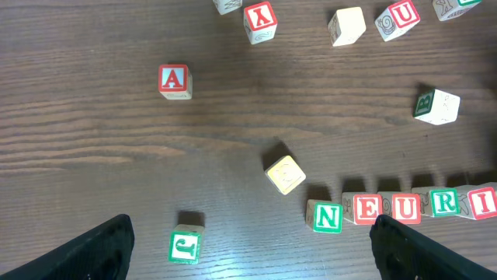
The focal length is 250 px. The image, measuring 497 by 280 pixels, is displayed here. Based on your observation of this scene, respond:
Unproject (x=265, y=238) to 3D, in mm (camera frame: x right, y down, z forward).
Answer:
(16, 110, 282)

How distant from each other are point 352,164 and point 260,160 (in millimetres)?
108

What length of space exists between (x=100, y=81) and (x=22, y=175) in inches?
5.31

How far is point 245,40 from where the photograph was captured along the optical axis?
0.31 metres

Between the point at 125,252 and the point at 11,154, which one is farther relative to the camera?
the point at 11,154

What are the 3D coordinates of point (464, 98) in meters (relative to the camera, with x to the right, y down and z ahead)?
(0.267, -0.052, 0.312)

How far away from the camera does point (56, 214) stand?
0.899 feet

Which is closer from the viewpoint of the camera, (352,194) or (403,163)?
(352,194)

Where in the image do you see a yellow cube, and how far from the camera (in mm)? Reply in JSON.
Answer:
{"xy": [285, 173], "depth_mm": 261}

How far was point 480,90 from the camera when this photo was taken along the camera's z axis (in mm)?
314

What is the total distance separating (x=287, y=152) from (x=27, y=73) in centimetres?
31.6

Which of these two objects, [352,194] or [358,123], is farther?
[358,123]

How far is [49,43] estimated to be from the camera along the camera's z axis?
0.963ft

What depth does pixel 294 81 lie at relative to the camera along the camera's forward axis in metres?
0.30

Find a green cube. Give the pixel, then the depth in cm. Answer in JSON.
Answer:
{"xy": [185, 246], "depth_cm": 24.8}

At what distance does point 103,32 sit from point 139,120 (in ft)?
0.39

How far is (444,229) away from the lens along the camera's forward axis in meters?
0.29

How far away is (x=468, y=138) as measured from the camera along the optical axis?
1.005 ft

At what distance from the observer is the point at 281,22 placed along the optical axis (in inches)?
12.23
